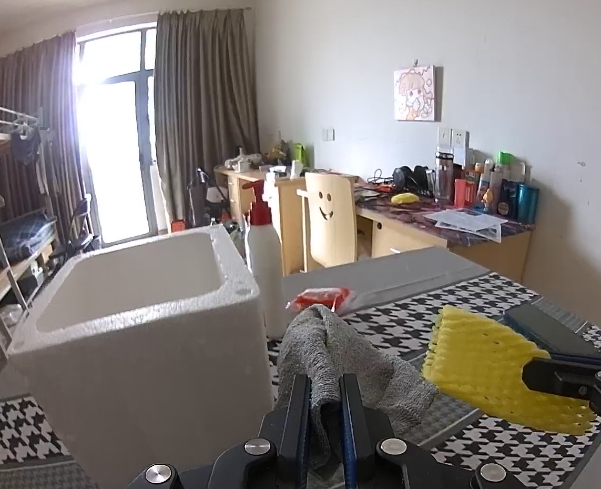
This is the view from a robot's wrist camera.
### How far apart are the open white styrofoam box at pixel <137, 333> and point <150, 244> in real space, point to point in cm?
16.0 cm

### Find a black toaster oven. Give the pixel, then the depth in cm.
Black toaster oven not visible

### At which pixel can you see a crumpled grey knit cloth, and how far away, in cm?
<336, 363>, 12.8 cm

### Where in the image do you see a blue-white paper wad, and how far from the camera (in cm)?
Blue-white paper wad not found

